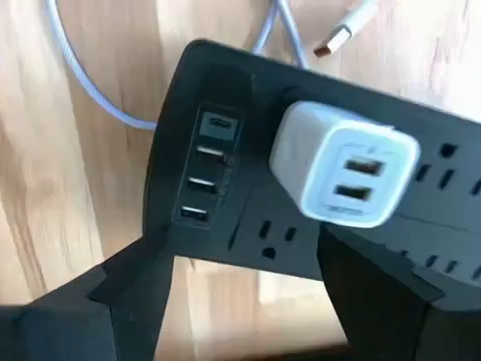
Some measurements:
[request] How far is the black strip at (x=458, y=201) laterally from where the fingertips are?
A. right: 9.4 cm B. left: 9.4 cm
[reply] A
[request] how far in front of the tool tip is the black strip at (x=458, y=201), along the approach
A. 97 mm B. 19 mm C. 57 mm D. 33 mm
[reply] D
